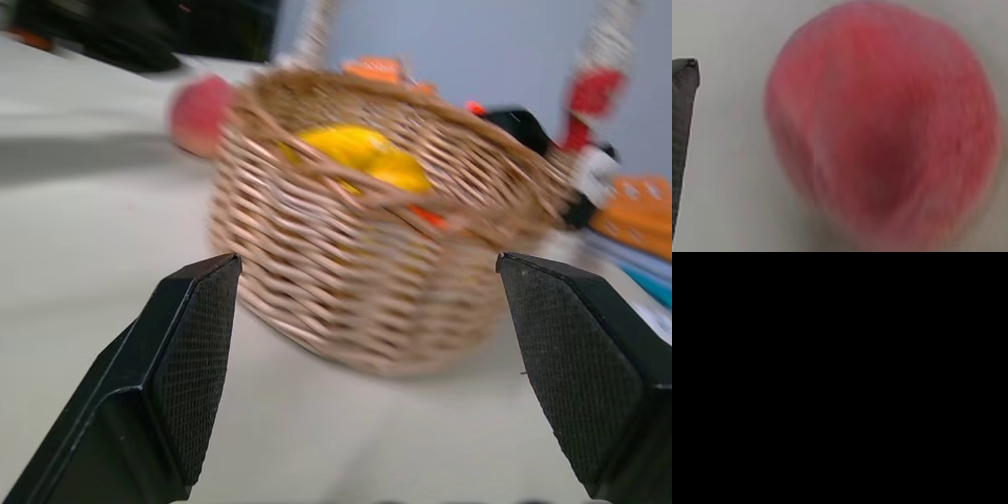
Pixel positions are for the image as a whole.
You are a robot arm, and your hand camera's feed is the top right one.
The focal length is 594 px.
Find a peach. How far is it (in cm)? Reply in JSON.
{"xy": [883, 143], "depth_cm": 13.5}
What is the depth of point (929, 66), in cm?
14.2
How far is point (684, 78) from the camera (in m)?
0.098
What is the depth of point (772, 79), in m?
0.153
